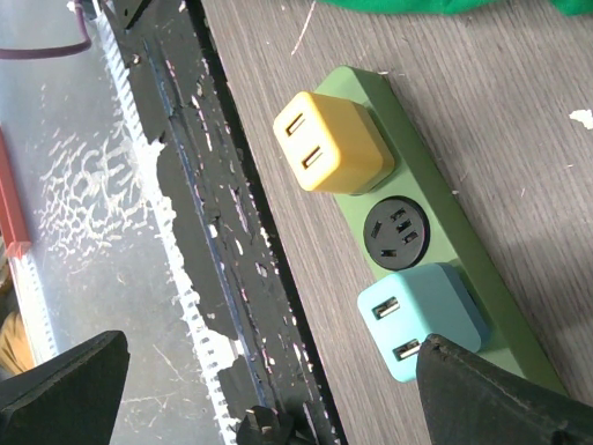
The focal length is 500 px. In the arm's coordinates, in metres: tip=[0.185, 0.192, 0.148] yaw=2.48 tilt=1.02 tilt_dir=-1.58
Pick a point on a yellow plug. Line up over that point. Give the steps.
Yellow plug: at (336, 153)
Spot straight below the gripper: (386, 314)
Error right in the image: about -0.028 m
Error up in the image: about 0.065 m
Image right, in the arm's axes = (cos(yaw), sin(yaw)) = (cos(2.48), sin(2.48)) = (-0.789, 0.614)
Image up, in the arm's axes = (-sin(yaw), cos(yaw)) = (-0.614, -0.789)
Move = error right * image right + error up * image up = -0.028 * (-0.789, 0.614) + 0.065 * (-0.614, -0.789) = (-0.018, -0.068) m
Target = tip + move = (0.185, 0.192) + (-0.018, -0.068) = (0.167, 0.124) m
Length of the move = sqrt((-0.018)^2 + (-0.068)^2) = 0.070 m
Lined up already (within 0.02 m)? 0.070 >= 0.02, so no
